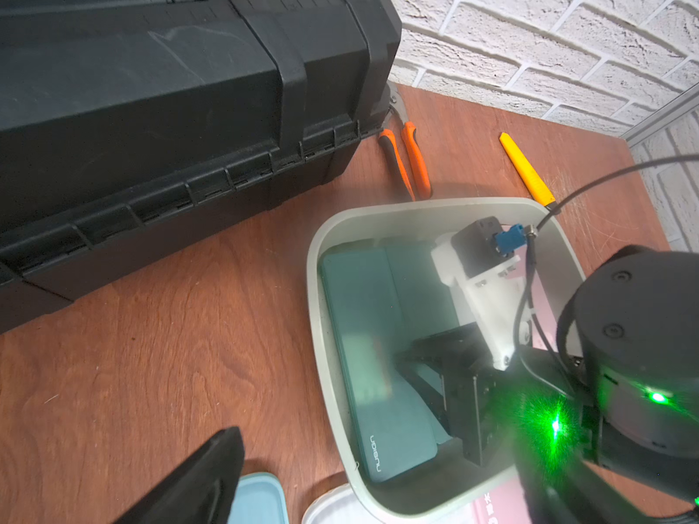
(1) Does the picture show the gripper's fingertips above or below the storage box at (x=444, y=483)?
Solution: Above.
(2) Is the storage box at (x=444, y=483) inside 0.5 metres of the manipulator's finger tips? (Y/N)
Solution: Y.
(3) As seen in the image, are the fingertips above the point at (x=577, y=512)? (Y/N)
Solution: Y.
